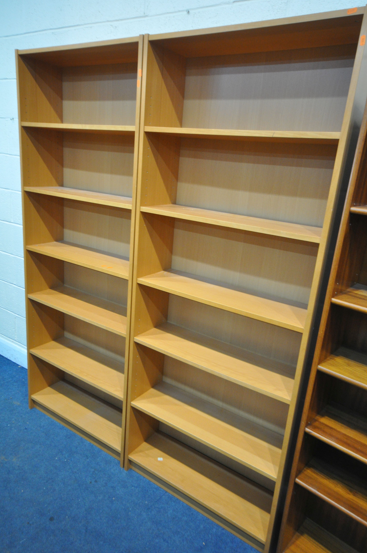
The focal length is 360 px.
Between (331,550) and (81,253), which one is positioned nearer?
(331,550)

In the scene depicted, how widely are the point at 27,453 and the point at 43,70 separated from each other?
227cm

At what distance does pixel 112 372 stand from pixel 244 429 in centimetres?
90

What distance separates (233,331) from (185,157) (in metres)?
0.94

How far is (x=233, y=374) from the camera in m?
1.65

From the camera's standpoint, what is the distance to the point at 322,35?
1320 millimetres

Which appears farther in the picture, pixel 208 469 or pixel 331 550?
pixel 208 469

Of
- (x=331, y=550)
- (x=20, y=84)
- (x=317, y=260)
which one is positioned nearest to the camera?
(x=317, y=260)

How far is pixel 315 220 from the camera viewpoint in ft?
5.17

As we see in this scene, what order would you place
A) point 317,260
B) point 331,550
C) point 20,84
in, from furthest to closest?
point 20,84 > point 331,550 > point 317,260

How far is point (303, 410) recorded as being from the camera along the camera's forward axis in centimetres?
140

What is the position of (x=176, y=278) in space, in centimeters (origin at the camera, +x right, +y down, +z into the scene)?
(-4, 1, 187)

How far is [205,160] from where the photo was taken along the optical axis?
5.93 ft

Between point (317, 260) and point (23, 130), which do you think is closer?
point (317, 260)

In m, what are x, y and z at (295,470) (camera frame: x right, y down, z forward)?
(0.46, 0.79, 1.48)

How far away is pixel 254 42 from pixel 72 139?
4.19ft

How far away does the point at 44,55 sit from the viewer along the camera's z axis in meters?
1.94

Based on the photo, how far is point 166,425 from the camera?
7.56ft

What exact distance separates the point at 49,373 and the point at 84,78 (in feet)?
6.55

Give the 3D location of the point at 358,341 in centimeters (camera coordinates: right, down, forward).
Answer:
(73, 27, 151)

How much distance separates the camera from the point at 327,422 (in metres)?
1.47

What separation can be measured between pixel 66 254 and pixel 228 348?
1.10 m

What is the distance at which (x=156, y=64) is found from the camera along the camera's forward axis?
1600 mm
